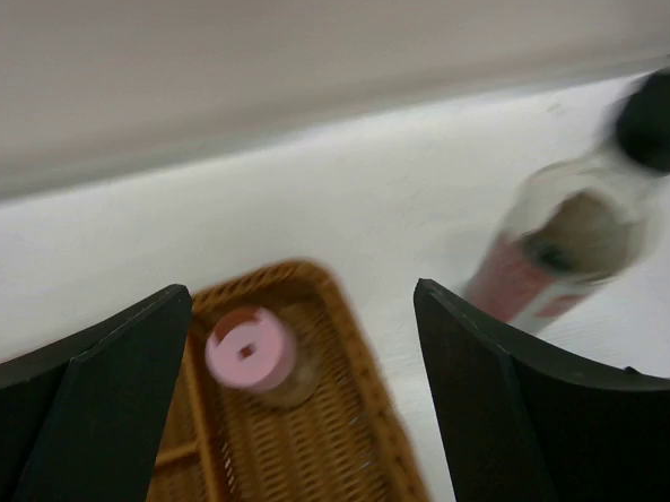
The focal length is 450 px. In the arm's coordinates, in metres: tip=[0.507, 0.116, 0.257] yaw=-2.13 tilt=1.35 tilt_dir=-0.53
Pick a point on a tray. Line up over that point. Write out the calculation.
Tray: pixel (338, 448)
Where the gripper would land: (352, 389)
Offset right in the picture ≈ -0.013 m
Offset up in the picture ≈ -0.042 m
Picture right, in the arm's axes = (cos(yaw), sin(yaw)) = (cos(-2.13), sin(-2.13)) = (-0.531, -0.848)
Picture up, in the arm's axes = (-sin(yaw), cos(yaw)) = (0.848, -0.531)
Move = offset right · picture right + offset up · picture up = -0.013 · (-0.531, -0.848) + (-0.042) · (0.848, -0.531) = (-0.029, 0.033) m
Target = tip + move = (0.507, 0.116) + (-0.029, 0.033) = (0.478, 0.149) m
Length of the move = √((-0.029)² + 0.033²) = 0.044 m
Lined up to begin with (within 0.02 m)? 0.044 ≥ 0.02, so no
